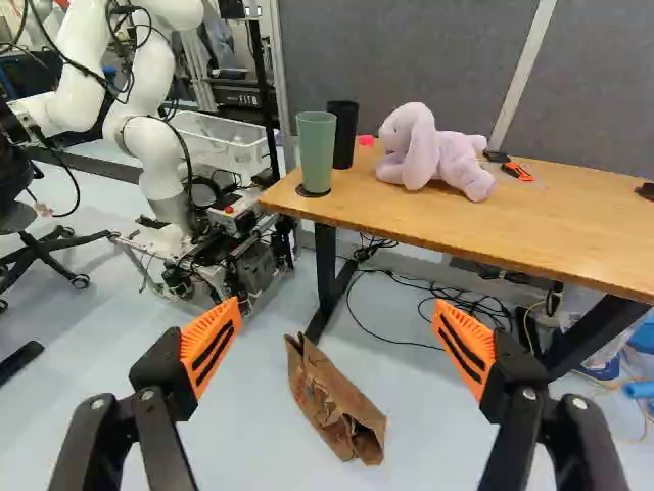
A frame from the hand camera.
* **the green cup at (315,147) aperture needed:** 3.0 inches
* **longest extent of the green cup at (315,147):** 7.2 inches
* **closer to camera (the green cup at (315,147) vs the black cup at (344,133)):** the green cup
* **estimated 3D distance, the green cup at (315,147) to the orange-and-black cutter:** 23.5 inches
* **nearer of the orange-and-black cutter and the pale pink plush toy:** the pale pink plush toy
